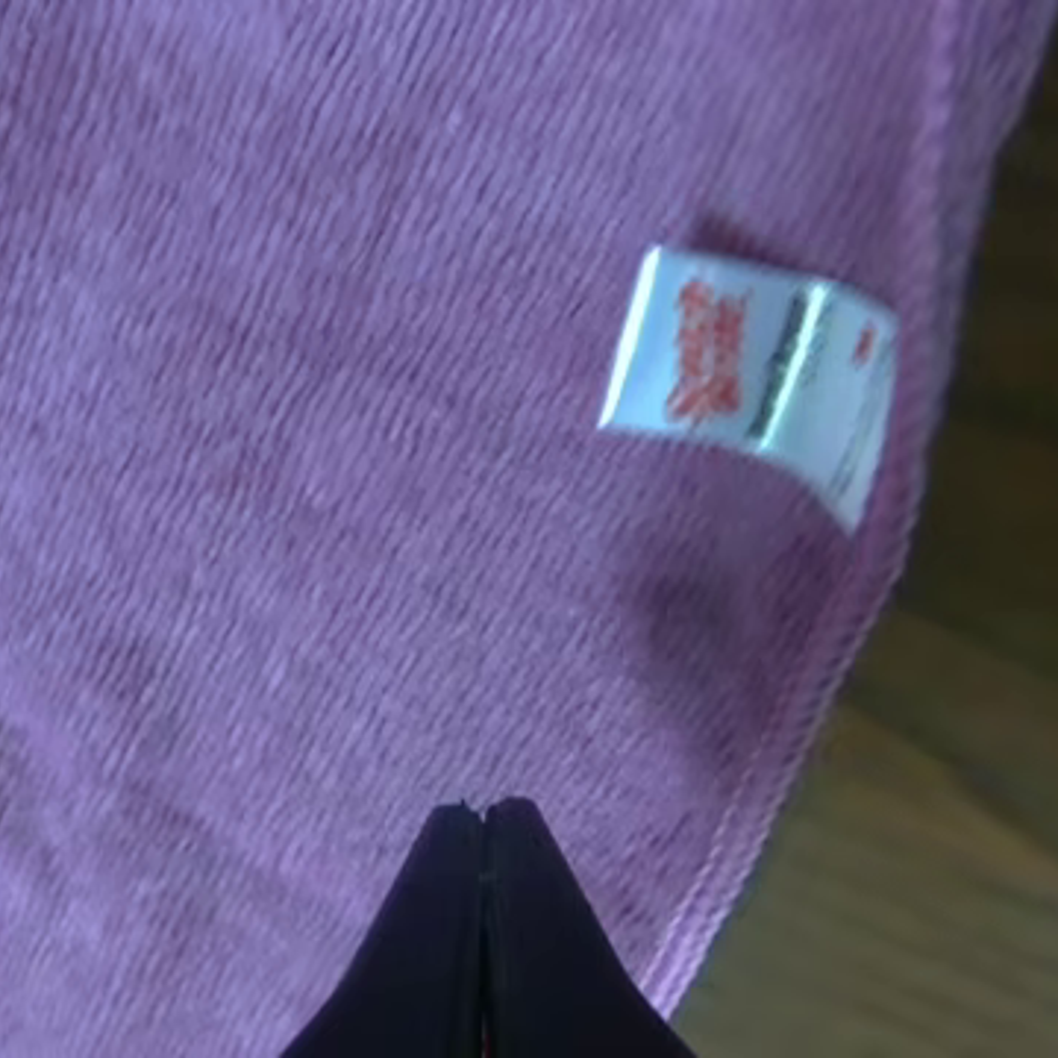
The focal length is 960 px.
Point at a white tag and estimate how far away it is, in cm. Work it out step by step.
Location: (756, 362)
Endpoints: (620, 337), (886, 420)
Apparent size = sqrt((886 - 620)^2 + (420 - 337)^2) = 279 px
Real size: about 3.3 cm
Distance = focal length * real size / apparent size = 960 * 3.3 / 279 = 11.4 cm
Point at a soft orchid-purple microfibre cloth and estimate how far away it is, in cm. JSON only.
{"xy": [116, 556], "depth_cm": 14.0}
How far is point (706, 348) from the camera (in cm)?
11.6
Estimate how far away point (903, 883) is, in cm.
12.5
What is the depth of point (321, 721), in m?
0.138
